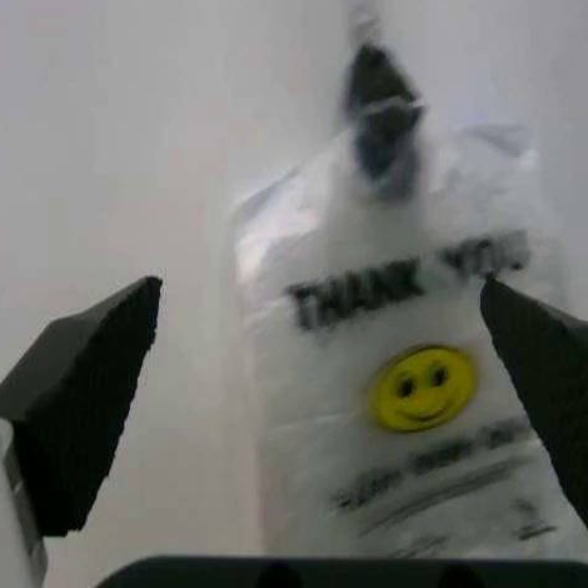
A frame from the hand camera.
Q1. From this vantage point, how far off is the yellow smiley?
a. 31 inches
b. 16 inches
A1. b. 16 inches

Q2. The length of the yellow smiley is what?
a. 4 inches
b. 3 inches
A2. a. 4 inches

